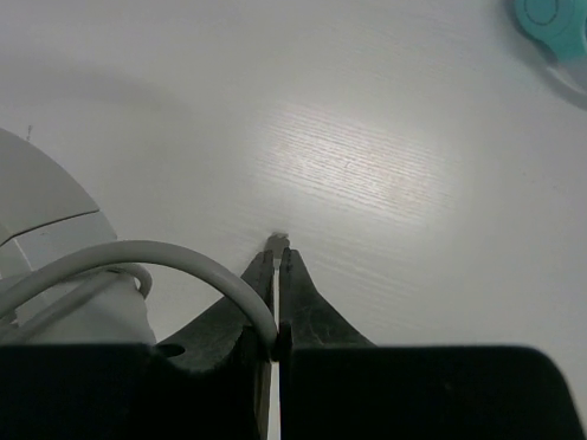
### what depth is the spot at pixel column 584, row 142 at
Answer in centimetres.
Approximately 41.1cm

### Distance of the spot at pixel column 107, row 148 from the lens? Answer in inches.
Approximately 14.2in

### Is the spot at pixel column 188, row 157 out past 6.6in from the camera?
Yes

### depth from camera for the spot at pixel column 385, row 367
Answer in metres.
Approximately 0.033m

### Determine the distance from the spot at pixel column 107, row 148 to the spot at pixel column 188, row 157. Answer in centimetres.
Approximately 6.3cm

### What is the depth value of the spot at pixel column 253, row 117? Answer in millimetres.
Approximately 378mm

